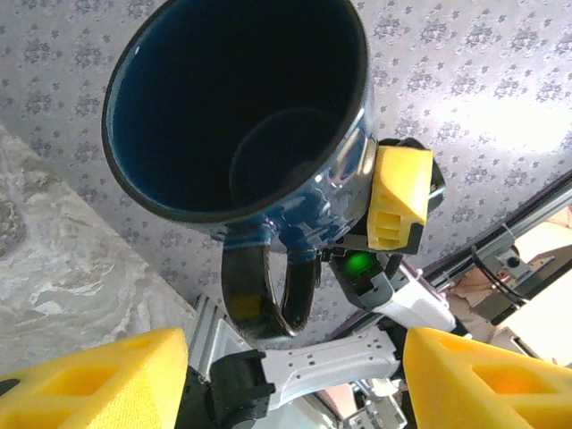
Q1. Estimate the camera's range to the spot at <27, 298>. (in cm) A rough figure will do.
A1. I'd say 41 cm.

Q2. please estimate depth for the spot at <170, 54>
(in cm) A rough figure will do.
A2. The depth is 13 cm.

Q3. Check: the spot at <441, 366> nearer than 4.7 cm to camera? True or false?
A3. False.

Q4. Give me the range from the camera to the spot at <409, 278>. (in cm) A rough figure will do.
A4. Roughly 39 cm.

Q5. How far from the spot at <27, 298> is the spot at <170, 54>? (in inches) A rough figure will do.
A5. approx 17 in

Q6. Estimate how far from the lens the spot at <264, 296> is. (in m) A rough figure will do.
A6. Roughly 0.11 m.

